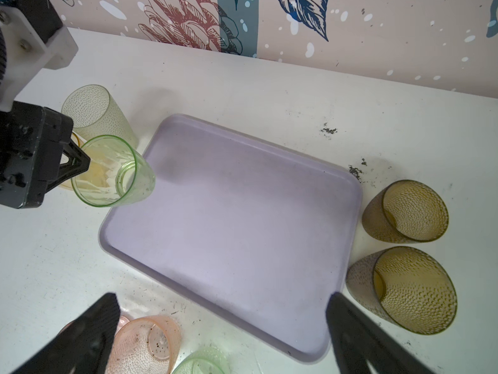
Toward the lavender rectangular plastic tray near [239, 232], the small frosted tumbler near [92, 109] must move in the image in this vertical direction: down.
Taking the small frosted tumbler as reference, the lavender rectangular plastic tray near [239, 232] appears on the right side in the photo.
